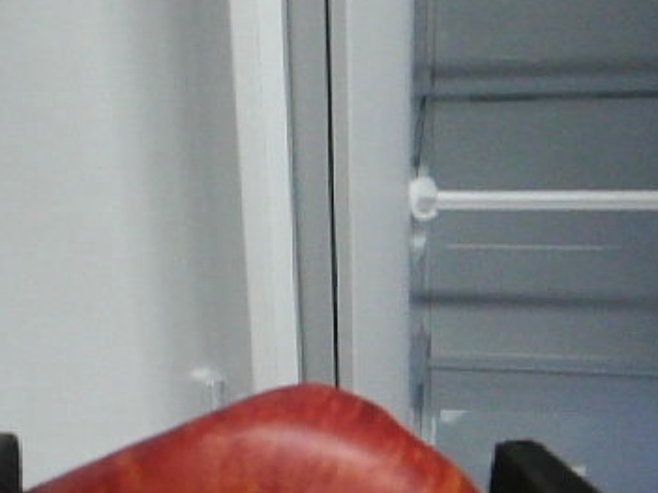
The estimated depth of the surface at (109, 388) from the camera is 42.7 cm.
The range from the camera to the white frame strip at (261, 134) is 38.5 cm.
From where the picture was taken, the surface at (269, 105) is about 38.8 cm away.
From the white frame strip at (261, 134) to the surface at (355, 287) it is 14.2 cm.
